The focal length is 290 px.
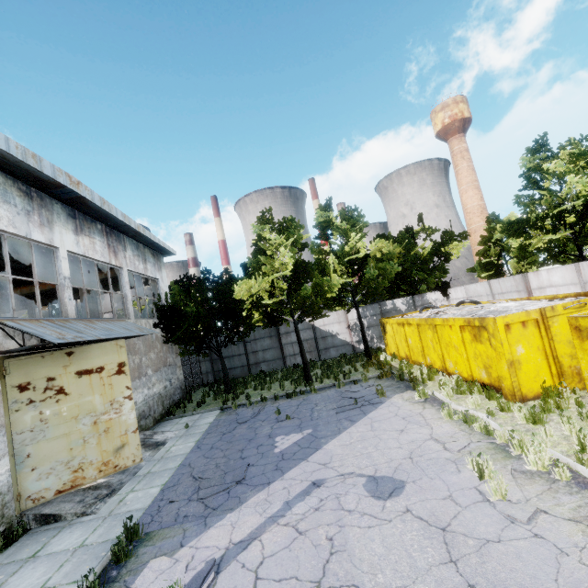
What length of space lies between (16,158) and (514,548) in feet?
47.2

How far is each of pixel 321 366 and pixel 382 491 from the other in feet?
47.3

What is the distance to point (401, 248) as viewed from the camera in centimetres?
2397

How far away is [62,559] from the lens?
593 centimetres

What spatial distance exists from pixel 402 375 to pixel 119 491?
11.5 meters

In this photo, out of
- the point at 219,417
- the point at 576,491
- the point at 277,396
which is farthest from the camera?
the point at 277,396

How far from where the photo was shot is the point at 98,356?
895 cm

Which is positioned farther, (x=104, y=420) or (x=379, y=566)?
(x=104, y=420)

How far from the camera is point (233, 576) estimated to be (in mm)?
4684

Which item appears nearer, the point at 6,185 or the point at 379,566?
the point at 379,566

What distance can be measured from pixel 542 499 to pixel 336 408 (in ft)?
23.5

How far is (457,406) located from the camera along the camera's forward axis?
30.2 ft

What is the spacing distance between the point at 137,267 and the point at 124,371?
8598 mm

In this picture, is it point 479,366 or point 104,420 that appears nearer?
point 104,420

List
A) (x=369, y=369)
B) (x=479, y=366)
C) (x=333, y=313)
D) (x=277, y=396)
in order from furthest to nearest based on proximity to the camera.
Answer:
1. (x=333, y=313)
2. (x=369, y=369)
3. (x=277, y=396)
4. (x=479, y=366)

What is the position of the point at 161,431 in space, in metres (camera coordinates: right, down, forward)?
(-5.83, 6.03, 12.91)

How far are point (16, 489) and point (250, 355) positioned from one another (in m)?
16.9

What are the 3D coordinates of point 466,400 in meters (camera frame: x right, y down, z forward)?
(5.80, 3.57, 9.89)

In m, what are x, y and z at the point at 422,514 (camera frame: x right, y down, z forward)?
(2.26, 3.89, 5.20)

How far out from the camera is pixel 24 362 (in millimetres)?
7973

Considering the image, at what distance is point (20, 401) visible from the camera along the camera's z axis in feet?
25.6

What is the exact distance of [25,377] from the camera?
7930 mm

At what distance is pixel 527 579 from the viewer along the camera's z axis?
3732 millimetres
